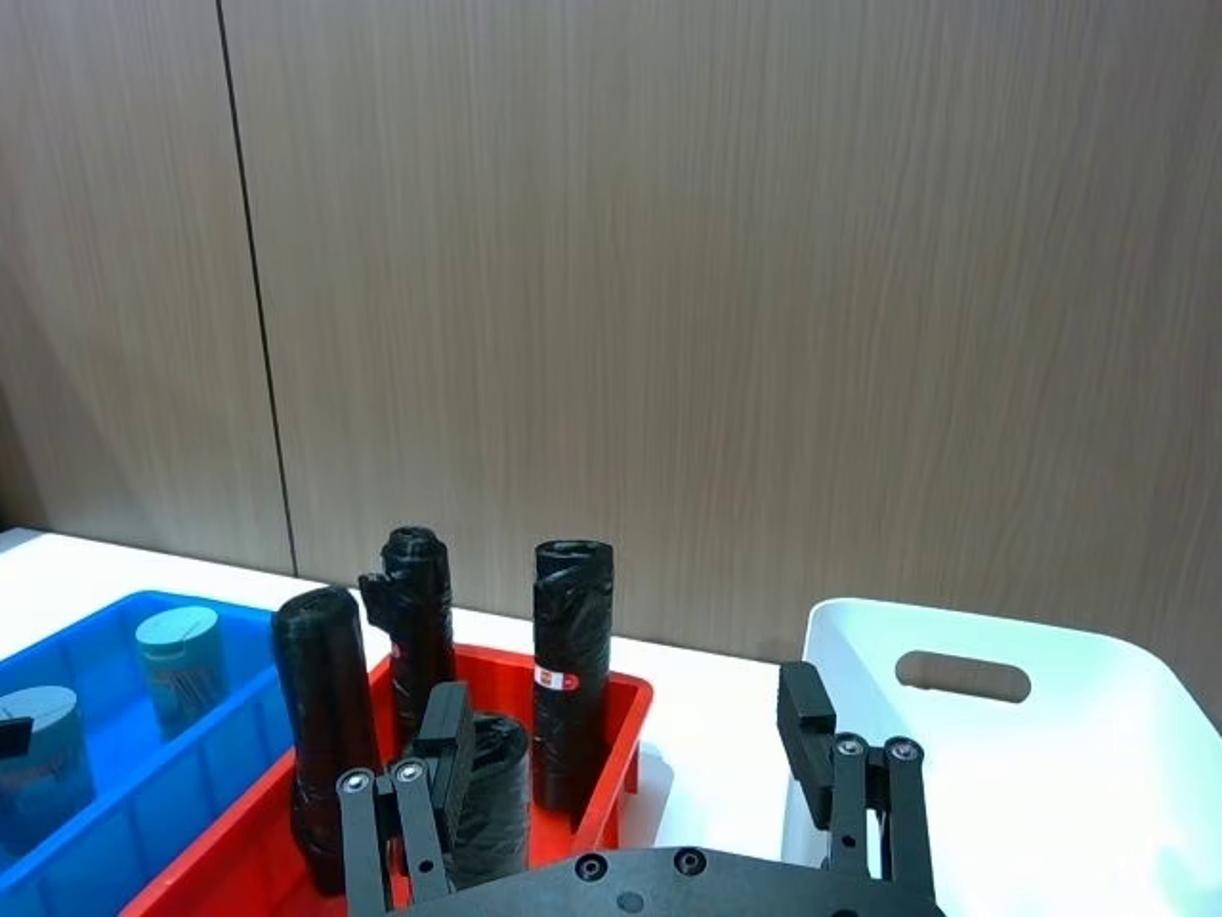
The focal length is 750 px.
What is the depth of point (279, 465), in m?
0.71
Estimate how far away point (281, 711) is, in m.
0.48
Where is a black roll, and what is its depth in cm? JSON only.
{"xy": [316, 629], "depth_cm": 35.3}
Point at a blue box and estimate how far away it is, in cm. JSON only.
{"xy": [163, 788], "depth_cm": 39.7}
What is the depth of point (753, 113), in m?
0.50
